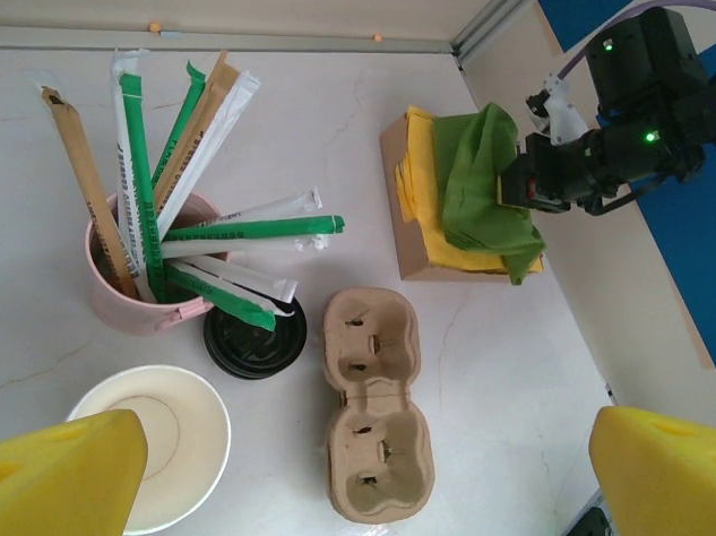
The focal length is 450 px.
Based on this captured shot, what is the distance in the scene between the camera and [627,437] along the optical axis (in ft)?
0.268

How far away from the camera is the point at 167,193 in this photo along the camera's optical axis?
0.312 metres

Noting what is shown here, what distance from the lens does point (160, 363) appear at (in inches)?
15.32

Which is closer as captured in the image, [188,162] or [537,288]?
[188,162]

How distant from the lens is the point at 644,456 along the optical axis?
3.04 inches

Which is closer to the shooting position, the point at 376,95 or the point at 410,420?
the point at 410,420

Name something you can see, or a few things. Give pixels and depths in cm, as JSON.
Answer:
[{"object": "green napkin", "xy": [477, 205], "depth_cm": 50.1}, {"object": "straw cup", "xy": [136, 304], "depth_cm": 29.0}]

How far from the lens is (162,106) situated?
1.521 feet

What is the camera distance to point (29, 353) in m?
0.344

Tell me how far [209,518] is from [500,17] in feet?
2.654

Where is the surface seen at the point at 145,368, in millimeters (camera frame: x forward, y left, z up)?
(253, 121, -57)

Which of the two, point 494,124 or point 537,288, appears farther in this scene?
point 537,288

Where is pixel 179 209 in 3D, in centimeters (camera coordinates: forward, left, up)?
(32.6, 13.1, 4.3)

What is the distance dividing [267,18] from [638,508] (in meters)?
0.614

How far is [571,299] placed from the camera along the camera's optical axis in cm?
78.6

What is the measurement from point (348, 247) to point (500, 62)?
48.7 centimetres

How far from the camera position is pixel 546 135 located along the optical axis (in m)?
0.472

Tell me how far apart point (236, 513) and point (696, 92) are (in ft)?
1.632
